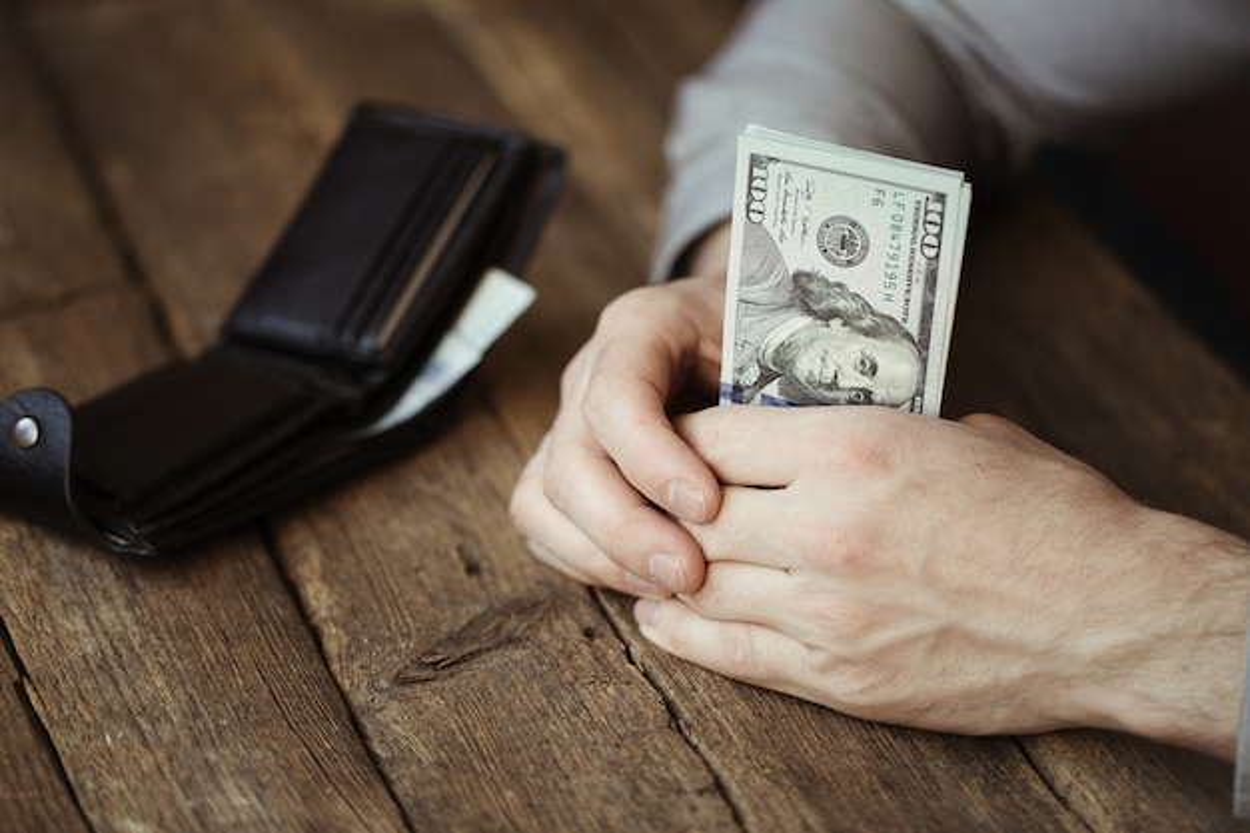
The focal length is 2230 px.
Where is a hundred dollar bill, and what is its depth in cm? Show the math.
Pixel: (839, 276)
Edges: (839, 146), (839, 402)
Size in pixels = 402 - 146 = 256 px
Actual size ≈ 7.4 cm
Depth = focal length × actual size / size in pixels = 2230 × 7.4 / 256 = 64.5 cm
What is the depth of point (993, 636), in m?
0.623
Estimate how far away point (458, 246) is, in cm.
77.1
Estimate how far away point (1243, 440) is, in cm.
77.6
